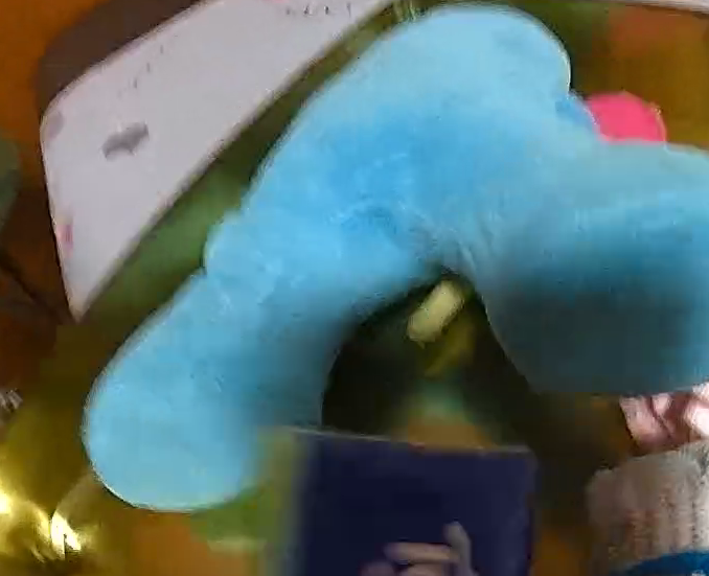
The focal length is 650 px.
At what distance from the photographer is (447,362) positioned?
0.616ft

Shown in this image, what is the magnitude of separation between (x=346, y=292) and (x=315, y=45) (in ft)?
0.841

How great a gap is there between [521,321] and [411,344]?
77 millimetres

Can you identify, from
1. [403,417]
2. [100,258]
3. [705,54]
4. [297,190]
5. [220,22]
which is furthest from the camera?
[220,22]

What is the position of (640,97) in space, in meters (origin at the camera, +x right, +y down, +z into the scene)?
(0.112, -0.082, 0.234)

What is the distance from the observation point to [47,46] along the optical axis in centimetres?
62.6

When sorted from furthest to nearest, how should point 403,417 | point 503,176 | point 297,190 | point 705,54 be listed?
point 705,54, point 403,417, point 297,190, point 503,176

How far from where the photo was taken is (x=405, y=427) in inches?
7.05

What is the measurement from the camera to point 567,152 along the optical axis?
0.115m

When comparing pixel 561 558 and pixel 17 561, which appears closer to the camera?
pixel 561 558

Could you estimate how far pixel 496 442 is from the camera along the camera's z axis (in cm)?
16.7

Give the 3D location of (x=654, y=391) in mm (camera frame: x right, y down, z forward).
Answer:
(56, 17, 109)

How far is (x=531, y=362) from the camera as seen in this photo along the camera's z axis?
11.3cm

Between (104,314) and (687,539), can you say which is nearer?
(687,539)

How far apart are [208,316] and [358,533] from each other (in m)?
0.067

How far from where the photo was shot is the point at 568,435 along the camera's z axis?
16.1cm

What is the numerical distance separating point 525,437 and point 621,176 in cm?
8.9

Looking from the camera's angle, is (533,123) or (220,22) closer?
(533,123)

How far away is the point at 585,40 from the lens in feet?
0.761

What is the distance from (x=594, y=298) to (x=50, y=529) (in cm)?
17.3

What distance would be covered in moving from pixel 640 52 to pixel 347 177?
14.7 centimetres

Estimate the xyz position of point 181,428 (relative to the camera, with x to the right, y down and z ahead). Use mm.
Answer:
(-39, 31, 139)

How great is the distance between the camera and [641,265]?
0.316ft
